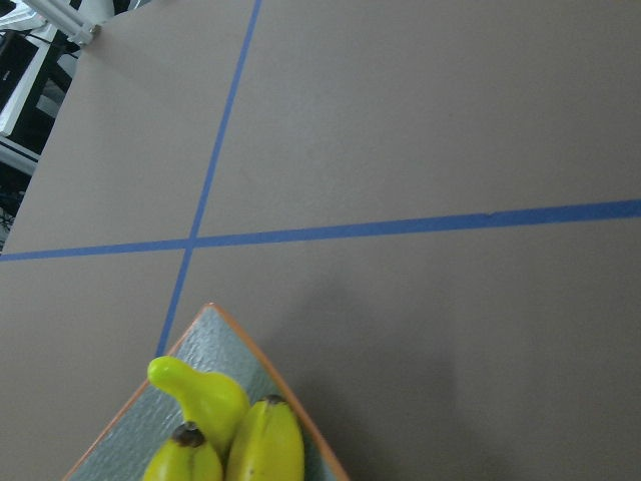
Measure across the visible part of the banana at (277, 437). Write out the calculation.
Actual span ≈ 3.3 cm
Edge pixels: (235, 437), (301, 437)
Apparent span = 301 − 235 = 66 px
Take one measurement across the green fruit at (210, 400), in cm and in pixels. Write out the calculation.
Actual span ≈ 5.1 cm
Edge pixels: (169, 355), (236, 428)
Apparent span = √((236 − 169)² + (428 − 355)²) = 99 px
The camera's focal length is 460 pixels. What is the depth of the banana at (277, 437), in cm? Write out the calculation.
Depth = focal length × actual span ÷ apparent span = 460 × 3.3 ÷ 66 = 23.0 cm
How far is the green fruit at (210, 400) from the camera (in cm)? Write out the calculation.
Depth = focal length × actual span ÷ apparent span = 460 × 5.1 ÷ 99 = 23.7 cm
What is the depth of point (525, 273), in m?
0.27
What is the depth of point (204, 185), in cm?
45.7
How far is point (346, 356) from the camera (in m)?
0.31
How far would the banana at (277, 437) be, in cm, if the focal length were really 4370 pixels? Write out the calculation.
Depth = focal length × actual span ÷ apparent span = 4370 × 3.3 ÷ 66 = 218.5 cm
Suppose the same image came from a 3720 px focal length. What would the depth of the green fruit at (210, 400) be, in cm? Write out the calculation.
Depth = focal length × actual span ÷ apparent span = 3720 × 5.1 ÷ 99 = 191.6 cm
